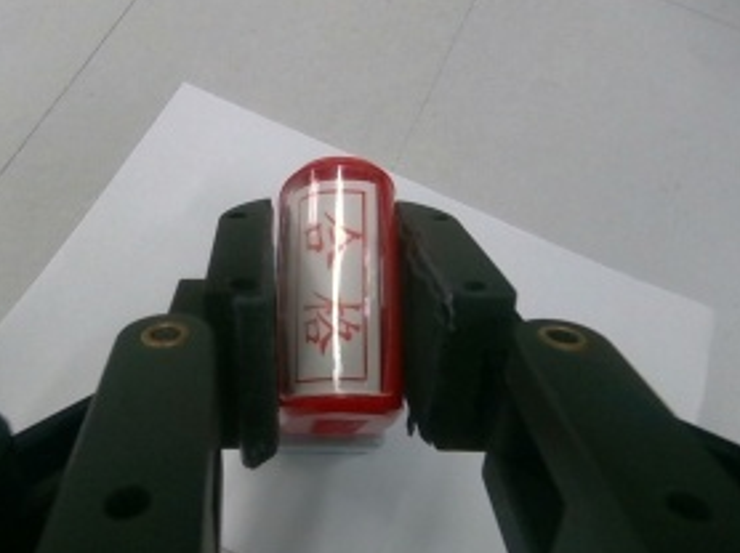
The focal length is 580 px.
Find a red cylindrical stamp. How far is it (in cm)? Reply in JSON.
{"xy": [336, 259], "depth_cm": 10.2}
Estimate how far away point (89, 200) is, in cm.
14.7
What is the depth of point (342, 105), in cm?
16.1
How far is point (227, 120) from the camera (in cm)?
15.7
